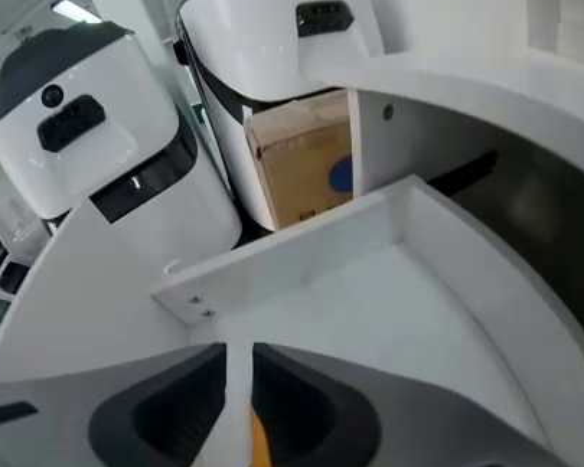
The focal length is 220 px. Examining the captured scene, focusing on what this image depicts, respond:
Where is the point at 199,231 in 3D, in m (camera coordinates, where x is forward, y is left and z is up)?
(0.651, 0.291, 0.007)

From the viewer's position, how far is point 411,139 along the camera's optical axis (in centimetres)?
21.4

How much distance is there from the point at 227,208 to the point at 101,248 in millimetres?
623

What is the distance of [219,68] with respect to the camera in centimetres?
47.4

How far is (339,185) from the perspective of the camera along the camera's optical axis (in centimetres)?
35.7

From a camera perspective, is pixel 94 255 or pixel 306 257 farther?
pixel 306 257

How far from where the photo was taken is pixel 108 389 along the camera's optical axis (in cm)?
4.5

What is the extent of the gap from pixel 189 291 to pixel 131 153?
447 millimetres

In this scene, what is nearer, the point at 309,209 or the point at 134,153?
the point at 309,209

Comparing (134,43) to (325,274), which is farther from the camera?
(134,43)

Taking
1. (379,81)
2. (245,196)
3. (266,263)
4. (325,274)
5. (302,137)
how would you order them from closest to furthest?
(379,81)
(266,263)
(325,274)
(302,137)
(245,196)

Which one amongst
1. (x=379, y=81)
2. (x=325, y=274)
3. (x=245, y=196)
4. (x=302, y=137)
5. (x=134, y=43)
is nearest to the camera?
(x=379, y=81)

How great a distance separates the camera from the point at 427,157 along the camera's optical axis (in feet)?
0.793

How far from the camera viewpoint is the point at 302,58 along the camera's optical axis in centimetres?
45.0

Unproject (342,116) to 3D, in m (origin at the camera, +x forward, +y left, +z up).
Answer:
(0.301, -0.078, 0.167)

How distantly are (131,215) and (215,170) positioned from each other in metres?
0.316

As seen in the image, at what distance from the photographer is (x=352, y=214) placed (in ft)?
0.689

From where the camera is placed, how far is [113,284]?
5.09 inches

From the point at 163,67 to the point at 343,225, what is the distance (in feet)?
4.316

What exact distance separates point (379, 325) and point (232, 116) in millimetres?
591

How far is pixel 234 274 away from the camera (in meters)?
0.199

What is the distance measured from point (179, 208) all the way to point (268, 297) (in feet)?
1.515

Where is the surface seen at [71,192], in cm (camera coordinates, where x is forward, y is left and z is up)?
(35.4, 52.5, 10.6)
